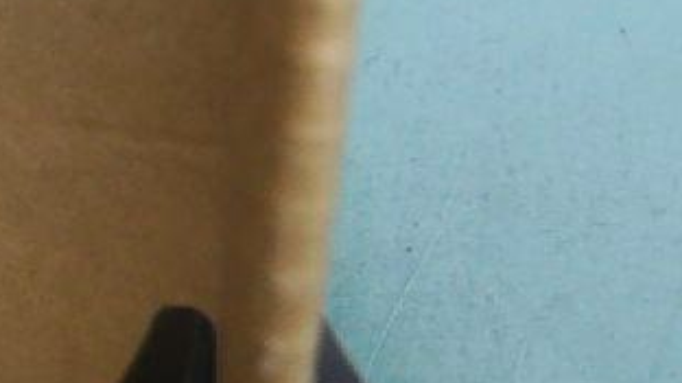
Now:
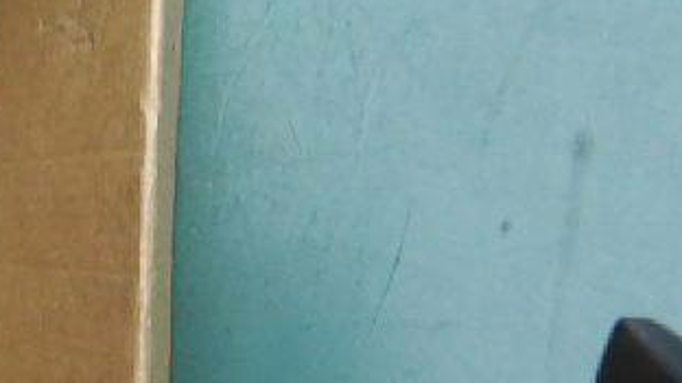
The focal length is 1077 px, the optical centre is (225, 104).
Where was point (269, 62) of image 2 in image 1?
[410, 338]
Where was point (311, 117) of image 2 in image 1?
out of view
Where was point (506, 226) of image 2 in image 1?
out of view
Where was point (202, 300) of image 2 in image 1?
out of view
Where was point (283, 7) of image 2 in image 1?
[421, 281]
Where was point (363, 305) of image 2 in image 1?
out of view
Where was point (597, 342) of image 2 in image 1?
out of view
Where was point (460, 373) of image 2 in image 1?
out of view
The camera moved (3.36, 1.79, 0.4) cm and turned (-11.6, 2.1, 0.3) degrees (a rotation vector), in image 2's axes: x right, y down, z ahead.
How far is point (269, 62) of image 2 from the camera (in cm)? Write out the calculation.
Match in image 1: (410, 338)
Lens distortion: small
Corrected for the turn = (410, 338) rotated by (11.6, -2.1, -0.3) degrees = (366, 115)
Shift in x = 366 - 269 = 97 px
Pixels from centre = 366 - 225 = 141 px
Depth = (focal length * move right - pixels from centre * move ahead) / shift = (1077 * 3.36 - 141 * 0.4) / 97 = (3618.72 - 56.4) / 97 = 3562.32 / 97 = 36.7 cm
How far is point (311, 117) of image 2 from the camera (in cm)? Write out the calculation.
Match in image 1: out of view, so can't triangulate
Depth ≈ 36.8 cm
